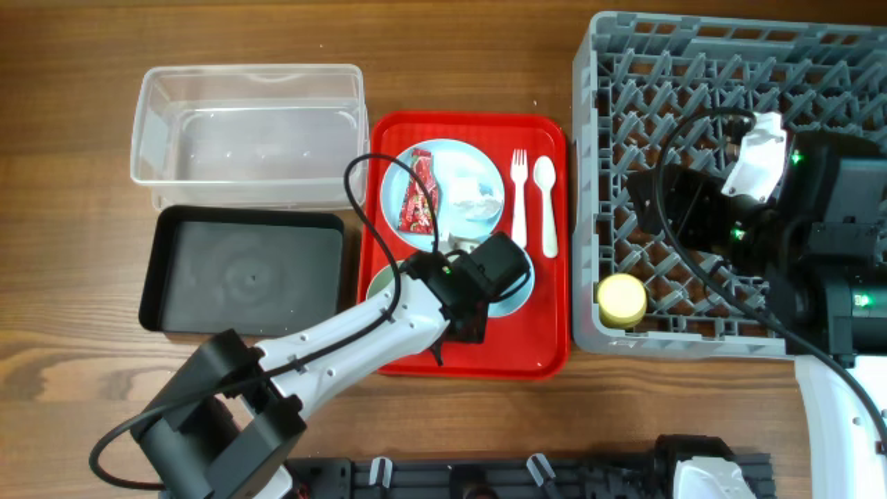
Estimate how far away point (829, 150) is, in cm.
44.8
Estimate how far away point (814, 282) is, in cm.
43.1
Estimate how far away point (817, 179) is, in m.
0.460
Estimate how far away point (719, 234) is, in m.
0.551
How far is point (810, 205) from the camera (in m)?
0.468
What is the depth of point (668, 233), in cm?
57.2
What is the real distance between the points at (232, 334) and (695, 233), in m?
0.402
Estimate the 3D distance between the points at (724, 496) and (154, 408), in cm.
51.5
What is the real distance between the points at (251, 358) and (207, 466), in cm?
8.1
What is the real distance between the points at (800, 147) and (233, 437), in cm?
46.8
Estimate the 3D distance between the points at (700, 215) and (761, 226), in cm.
5.2
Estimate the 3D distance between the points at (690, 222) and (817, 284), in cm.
14.7
